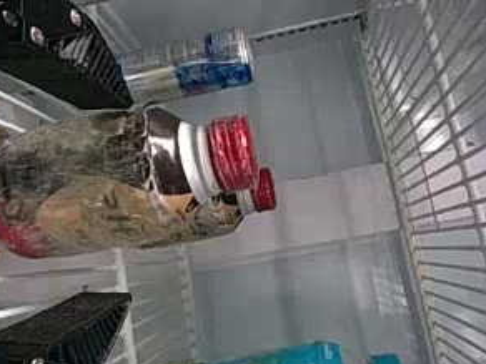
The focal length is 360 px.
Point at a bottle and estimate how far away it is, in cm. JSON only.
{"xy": [92, 182], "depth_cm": 15.8}
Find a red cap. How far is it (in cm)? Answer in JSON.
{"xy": [232, 142], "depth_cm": 16.5}
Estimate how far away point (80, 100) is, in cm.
16.1
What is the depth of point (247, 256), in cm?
45.6
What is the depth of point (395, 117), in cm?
41.8
